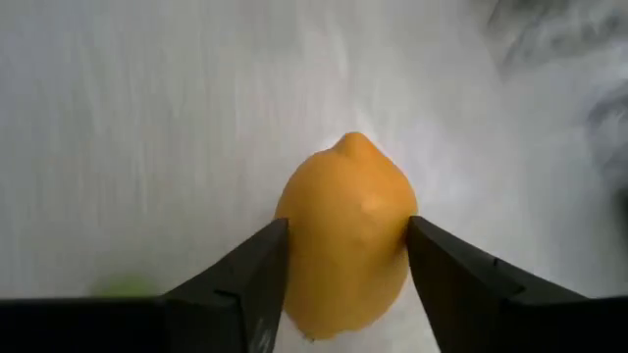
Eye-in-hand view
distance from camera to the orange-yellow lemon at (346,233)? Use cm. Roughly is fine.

10 centimeters

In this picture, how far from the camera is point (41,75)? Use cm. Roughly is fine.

21 centimeters

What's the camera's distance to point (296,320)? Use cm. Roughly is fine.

12 centimeters

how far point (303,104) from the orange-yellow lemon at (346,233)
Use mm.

133 millimeters

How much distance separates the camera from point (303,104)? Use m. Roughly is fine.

0.22 meters

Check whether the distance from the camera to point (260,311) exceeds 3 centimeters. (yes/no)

yes

